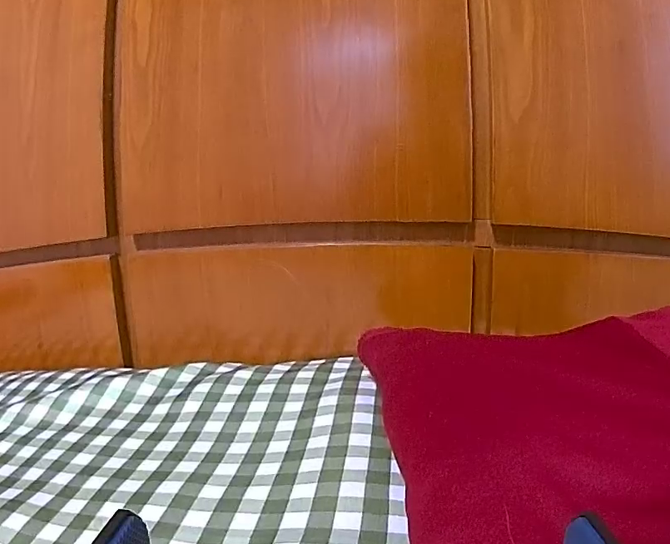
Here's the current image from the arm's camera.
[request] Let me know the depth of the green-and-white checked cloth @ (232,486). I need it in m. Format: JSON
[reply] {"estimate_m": 0.287}
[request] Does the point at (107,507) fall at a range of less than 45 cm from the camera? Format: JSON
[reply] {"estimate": true}
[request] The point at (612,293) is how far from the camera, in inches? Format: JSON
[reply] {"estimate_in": 17.6}
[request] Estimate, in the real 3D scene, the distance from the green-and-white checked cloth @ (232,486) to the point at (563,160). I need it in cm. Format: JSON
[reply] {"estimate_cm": 39.2}
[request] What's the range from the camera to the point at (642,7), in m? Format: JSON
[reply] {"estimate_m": 0.393}
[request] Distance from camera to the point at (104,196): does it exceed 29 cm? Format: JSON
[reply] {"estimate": true}
